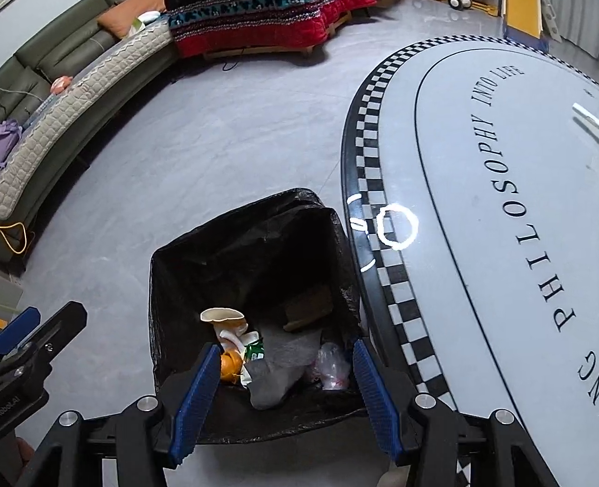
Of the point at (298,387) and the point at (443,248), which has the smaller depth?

For the point at (298,387) versus the point at (443,248), closer to the camera is the point at (443,248).

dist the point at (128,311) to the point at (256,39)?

The Euclidean distance from the point at (128,311) to the point at (256,39) measures 1342 mm.

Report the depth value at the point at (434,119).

The scene depth at the point at (434,119) is 234 mm.

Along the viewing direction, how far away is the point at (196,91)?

The camera sees the point at (196,91) at a depth of 1272 mm.

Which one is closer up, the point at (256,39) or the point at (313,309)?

Of the point at (256,39) and the point at (313,309), the one in front from the camera's view is the point at (313,309).

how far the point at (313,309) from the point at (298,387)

The real-world distance between the point at (313,309) and the point at (298,387) is approximately 152 mm.

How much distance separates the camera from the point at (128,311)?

The camera's distance to the point at (128,311) comes out to 703 mm.

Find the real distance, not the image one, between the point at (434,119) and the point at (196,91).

As the crow flies, the point at (434,119) to the point at (196,91) is 1404 mm.

